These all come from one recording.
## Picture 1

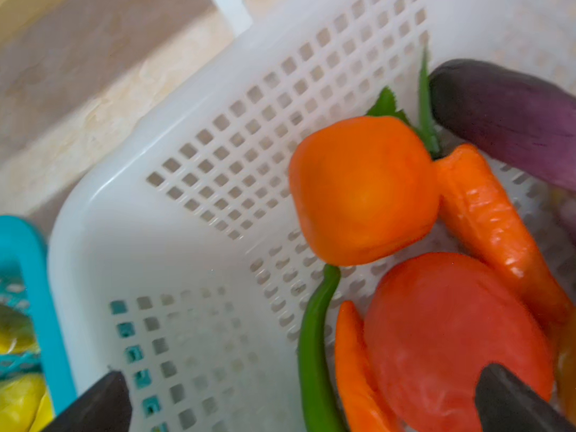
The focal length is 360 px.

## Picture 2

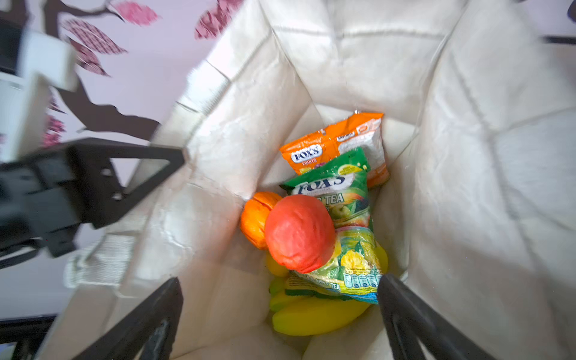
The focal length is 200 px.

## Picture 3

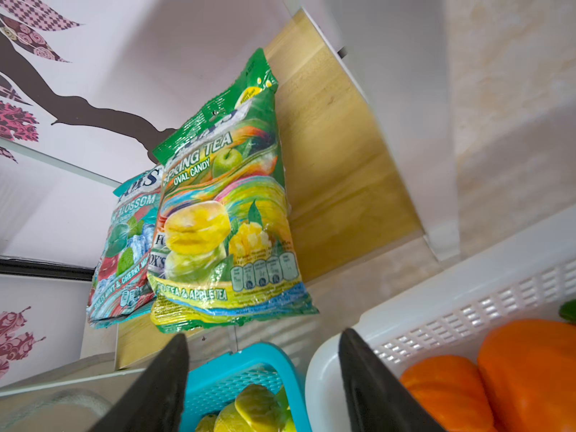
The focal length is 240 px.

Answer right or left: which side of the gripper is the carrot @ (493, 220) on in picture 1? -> Right.
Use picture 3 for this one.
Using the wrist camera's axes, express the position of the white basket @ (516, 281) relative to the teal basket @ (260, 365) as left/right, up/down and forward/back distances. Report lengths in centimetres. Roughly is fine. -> Right by 14 centimetres, then up by 9 centimetres, then back by 8 centimetres.
